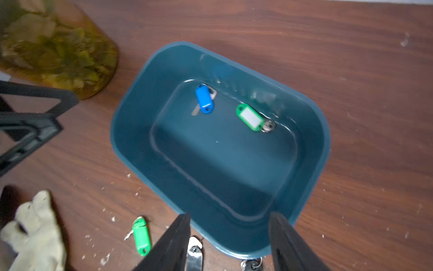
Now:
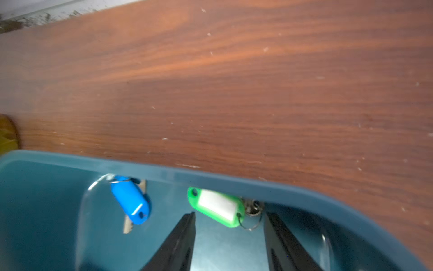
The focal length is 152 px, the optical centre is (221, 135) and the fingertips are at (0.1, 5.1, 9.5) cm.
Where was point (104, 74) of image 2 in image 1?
[188, 27]
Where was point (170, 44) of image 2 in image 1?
[230, 20]
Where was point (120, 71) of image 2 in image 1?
[198, 28]
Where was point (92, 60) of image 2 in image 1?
[181, 19]
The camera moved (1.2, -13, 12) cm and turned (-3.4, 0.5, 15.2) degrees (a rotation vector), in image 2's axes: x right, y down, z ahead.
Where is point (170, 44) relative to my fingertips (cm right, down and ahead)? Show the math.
Match in image 1: (230, 20)
Lens distortion: small, but non-square pixels can throw off triangulation
Estimated depth ≈ 15.8 cm
Right of the camera ≈ -5.4 cm
Down from the camera ≈ -8.9 cm
From the fingertips = (right, down, depth) - fingertips = (-5.4, -8.9, 15.8) - (0.1, 5.1, 9.5) = (-5.5, -14.0, 6.3) cm
Between the fingers? no
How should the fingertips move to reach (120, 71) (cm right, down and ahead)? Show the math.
Match in image 1: (198, 28)
Lens distortion: small, but non-square pixels can throw off triangulation
Estimated depth ≈ 17.2 cm
Right of the camera ≈ -11.5 cm
Down from the camera ≈ -6.8 cm
From the fingertips = (right, down, depth) - fingertips = (-11.5, -6.8, 17.2) - (0.1, 5.1, 9.5) = (-11.6, -11.9, 7.7) cm
Between the fingers? no
